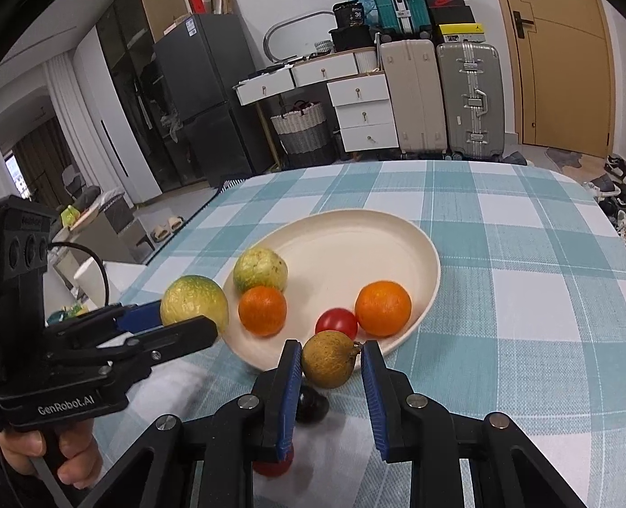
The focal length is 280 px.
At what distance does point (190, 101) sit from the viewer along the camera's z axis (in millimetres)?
1695

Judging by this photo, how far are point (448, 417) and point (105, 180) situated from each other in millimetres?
3645

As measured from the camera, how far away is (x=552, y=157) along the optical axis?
124.8 centimetres

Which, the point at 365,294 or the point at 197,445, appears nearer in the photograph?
the point at 197,445

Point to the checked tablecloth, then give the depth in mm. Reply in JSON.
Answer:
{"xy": [520, 331], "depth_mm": 154}

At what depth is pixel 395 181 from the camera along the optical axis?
386 millimetres

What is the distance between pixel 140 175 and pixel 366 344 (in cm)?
323.9

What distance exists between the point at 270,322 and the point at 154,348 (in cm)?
10.4

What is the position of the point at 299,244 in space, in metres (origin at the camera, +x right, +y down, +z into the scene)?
(-0.015, -0.010, 0.305)

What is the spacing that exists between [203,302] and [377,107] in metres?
1.579

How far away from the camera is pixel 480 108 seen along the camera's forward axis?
1116 millimetres

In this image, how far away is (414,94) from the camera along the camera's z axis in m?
1.258

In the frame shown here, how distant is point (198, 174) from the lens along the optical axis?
2.305m

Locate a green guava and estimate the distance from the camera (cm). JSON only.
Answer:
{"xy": [260, 269], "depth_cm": 22.9}

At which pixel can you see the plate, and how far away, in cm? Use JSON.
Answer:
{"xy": [362, 242], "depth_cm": 27.8}

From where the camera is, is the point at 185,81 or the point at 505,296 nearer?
the point at 505,296

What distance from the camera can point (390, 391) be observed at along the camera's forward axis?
79 mm

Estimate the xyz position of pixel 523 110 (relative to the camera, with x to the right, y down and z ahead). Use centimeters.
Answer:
(143.7, -107.6, 131.4)

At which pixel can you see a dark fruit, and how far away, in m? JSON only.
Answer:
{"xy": [312, 405], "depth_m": 0.146}

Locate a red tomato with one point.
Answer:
[272,465]

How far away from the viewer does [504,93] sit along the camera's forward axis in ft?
4.323

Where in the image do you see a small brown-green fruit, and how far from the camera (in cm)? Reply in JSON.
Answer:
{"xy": [330, 359], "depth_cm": 10.5}
